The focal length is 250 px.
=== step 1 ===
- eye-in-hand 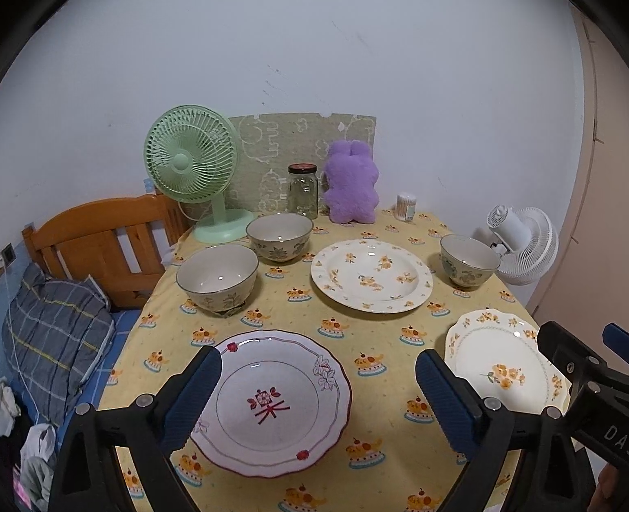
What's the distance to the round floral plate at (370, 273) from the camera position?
Maybe 44.1 centimeters.

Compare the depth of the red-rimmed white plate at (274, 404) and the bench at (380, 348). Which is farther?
Looks like the bench.

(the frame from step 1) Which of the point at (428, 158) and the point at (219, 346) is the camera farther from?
The point at (428, 158).

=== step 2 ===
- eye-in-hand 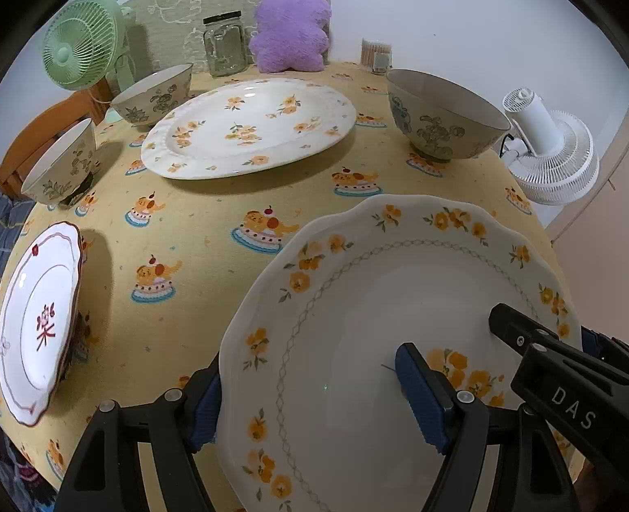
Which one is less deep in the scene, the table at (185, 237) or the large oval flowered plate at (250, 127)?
The table is closer to the camera.

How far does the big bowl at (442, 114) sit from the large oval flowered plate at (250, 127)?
About 18.2 centimeters, straight-line.

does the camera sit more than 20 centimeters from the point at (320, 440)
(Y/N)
N

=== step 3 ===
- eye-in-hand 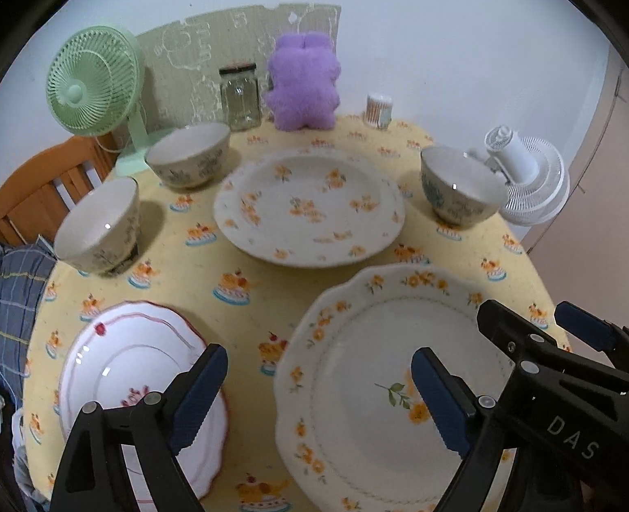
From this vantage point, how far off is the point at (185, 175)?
It's 26.8 centimeters away.

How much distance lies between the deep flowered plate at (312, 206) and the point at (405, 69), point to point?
About 46.4 centimeters.

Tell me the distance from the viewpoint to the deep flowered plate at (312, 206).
It's about 28.9 centimeters away.

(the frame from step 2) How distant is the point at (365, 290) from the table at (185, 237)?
They're about 12.6 centimeters apart.

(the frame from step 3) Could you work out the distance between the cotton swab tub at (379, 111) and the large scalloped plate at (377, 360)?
Somewhere around 47.3 centimeters.

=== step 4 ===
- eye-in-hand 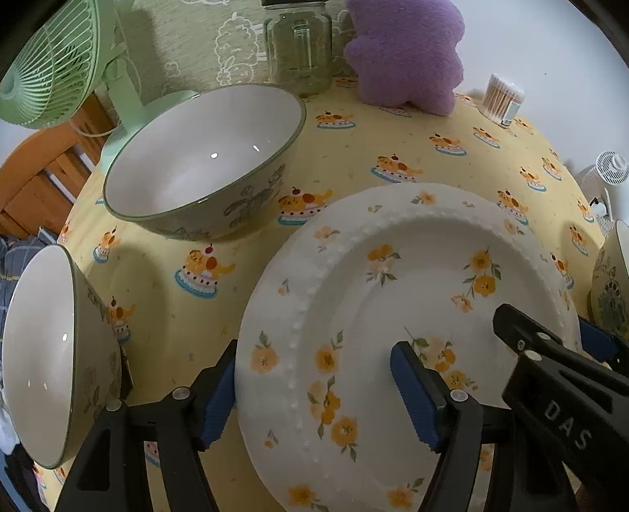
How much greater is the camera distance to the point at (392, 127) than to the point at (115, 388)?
Roughly 13.6 centimeters.

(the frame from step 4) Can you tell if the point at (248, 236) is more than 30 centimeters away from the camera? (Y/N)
N

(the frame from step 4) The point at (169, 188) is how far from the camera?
15.1 centimeters from the camera.

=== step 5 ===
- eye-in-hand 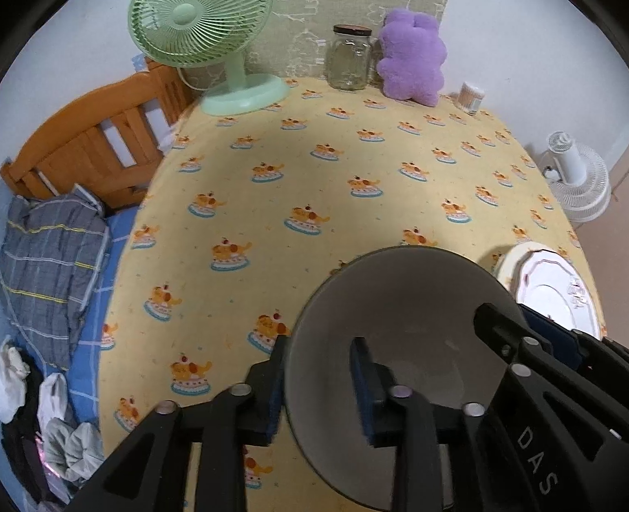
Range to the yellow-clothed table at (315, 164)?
It's 29.2 centimeters away.

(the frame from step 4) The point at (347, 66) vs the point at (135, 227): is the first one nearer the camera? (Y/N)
N

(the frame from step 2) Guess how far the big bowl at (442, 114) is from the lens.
It's roughly 14.7 centimeters from the lens.

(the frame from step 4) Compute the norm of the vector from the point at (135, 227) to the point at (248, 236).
I get 11.0 centimeters.

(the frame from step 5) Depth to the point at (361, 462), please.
Roughly 8.6 centimeters.

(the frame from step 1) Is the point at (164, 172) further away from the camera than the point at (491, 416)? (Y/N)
Y

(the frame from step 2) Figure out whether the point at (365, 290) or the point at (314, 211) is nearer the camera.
The point at (365, 290) is nearer.

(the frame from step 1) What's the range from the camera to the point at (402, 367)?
27.8 centimeters from the camera.

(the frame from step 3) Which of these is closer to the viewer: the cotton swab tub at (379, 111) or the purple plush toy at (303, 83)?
The purple plush toy, it seems.

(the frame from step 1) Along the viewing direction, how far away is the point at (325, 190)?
Depth: 69.7 centimeters.

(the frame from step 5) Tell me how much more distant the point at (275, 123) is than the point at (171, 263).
The point at (275, 123) is 12.2 centimeters farther back.

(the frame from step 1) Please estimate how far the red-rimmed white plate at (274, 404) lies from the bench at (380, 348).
They're about 15.4 centimeters apart.

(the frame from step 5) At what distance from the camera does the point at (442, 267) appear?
It's roughly 12.2 centimeters from the lens.

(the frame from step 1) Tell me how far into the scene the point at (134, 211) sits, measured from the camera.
Somewhere near 62.3 centimeters.

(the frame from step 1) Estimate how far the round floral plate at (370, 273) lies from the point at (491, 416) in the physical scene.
39.2 centimeters or so.

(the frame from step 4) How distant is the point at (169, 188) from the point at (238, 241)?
Just about 6.6 centimeters.

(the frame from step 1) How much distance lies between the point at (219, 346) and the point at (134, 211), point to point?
It's about 62.4 centimeters.

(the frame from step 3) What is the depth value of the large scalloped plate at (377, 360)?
Approximately 17.1 centimeters.

